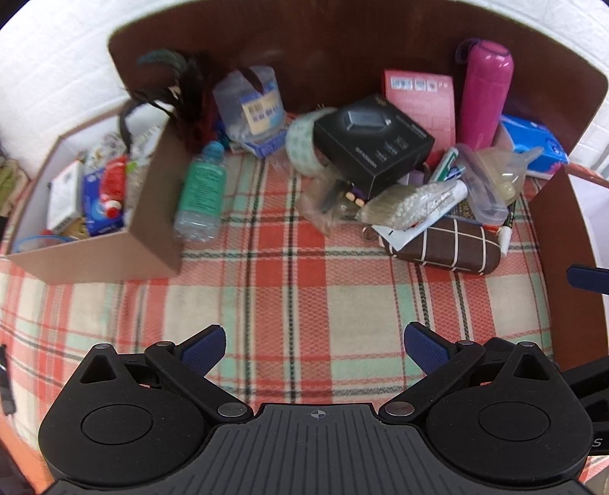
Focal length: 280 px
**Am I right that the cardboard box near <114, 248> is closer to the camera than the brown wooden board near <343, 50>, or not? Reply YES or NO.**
YES

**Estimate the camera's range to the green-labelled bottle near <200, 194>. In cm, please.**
Roughly 31.6 cm

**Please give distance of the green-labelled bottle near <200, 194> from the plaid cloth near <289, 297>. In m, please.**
Roughly 0.163 m

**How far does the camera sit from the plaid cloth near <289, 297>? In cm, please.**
Roughly 32.4 cm

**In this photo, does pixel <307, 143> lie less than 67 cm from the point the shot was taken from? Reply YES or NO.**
YES

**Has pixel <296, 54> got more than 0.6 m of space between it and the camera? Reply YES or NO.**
NO

